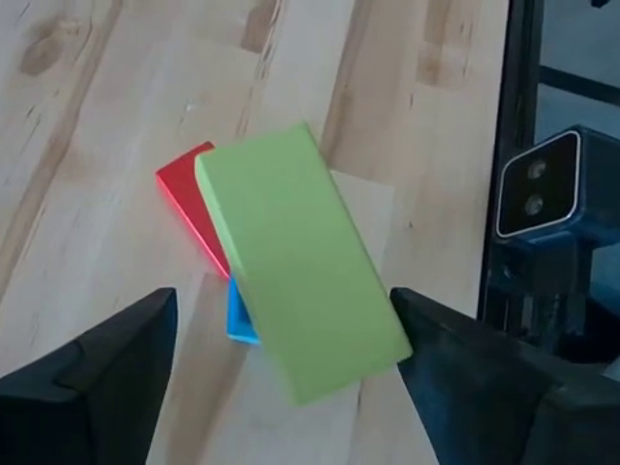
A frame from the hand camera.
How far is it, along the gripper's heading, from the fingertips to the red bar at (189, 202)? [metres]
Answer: Estimated 0.087 metres.
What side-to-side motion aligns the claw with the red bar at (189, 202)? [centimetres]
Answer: Around 3.8 centimetres left.
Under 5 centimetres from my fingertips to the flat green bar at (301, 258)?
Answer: Yes.
